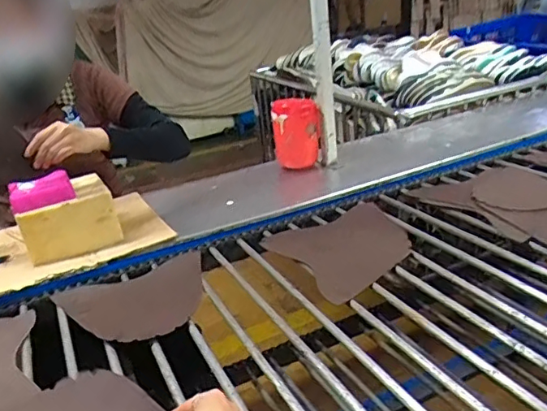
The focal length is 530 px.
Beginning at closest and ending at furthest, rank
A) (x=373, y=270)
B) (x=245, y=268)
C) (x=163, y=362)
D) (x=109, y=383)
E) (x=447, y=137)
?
(x=109, y=383), (x=163, y=362), (x=373, y=270), (x=245, y=268), (x=447, y=137)

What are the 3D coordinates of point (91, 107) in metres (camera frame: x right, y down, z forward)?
(-0.416, -0.224, 1.221)

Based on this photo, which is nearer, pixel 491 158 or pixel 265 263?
pixel 265 263

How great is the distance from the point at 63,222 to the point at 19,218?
76 mm

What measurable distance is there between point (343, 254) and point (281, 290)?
0.133m

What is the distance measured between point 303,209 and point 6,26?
754 millimetres

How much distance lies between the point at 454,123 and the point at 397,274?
0.847 meters

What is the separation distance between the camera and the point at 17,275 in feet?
3.104

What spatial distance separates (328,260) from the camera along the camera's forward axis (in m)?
0.910

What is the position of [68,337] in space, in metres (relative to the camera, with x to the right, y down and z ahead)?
(-0.308, 0.198, 0.804)

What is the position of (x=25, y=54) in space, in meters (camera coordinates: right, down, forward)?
(-0.540, -0.330, 1.164)

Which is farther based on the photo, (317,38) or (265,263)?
(317,38)

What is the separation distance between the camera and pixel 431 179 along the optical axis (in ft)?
4.002

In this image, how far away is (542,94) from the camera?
5.460 feet

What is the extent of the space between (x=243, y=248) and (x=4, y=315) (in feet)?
1.387

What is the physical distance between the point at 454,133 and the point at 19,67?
1.120 meters

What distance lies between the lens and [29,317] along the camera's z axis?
0.873 m

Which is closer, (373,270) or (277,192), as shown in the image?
(373,270)

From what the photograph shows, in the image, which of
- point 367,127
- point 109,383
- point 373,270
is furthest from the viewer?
point 367,127

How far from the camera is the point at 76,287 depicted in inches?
36.22

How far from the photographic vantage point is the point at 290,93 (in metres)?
2.192

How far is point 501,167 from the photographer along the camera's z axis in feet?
4.057

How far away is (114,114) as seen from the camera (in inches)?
49.01
